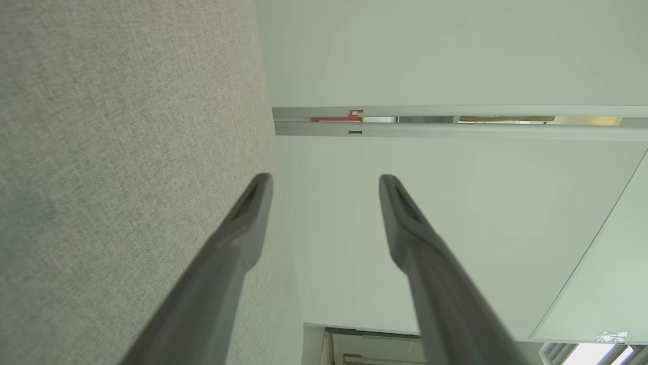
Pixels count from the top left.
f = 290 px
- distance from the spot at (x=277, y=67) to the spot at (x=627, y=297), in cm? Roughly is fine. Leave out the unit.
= 135
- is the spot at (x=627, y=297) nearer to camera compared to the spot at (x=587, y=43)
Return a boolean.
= false
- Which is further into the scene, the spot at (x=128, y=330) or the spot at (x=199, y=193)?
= spot at (x=199, y=193)
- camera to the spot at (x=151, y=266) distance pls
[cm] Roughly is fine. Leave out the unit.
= 18
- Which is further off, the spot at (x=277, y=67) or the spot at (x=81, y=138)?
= spot at (x=277, y=67)
